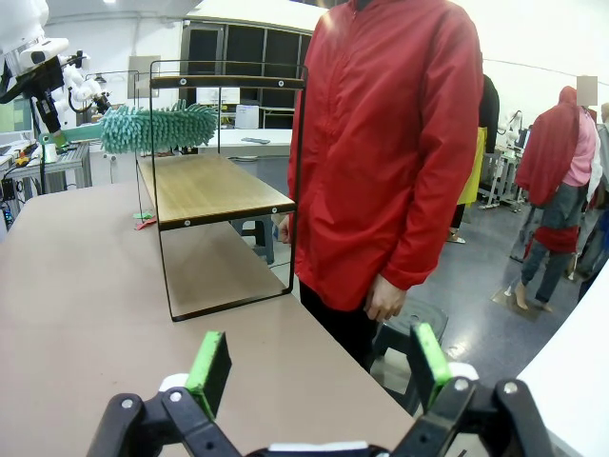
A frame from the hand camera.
Using depth, how far is the red jacket at <390, 144> from the spot at <490, 284>? Report lengths in meters. Answer in JSON. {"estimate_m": 2.15}
how far away is the red jacket at <390, 144> from the camera in this shot
Report lengths in meters. Answer in JSON. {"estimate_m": 0.58}
The spot at <64, 16> to the spot at <189, 296>, how far? Report lengths in meters. Answer in JSON. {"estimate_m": 6.59}
What's the depth of the spot at <544, 277> in this frame? Report lengths in meters. Answer in JSON. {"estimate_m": 1.90}
Under 2 m from the camera, the spot at <517, 98>? Answer in JSON. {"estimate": false}
At what distance from the camera does the spot at <523, 312> appear? Report lengths in meters. Answer in JSON. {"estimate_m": 1.96}
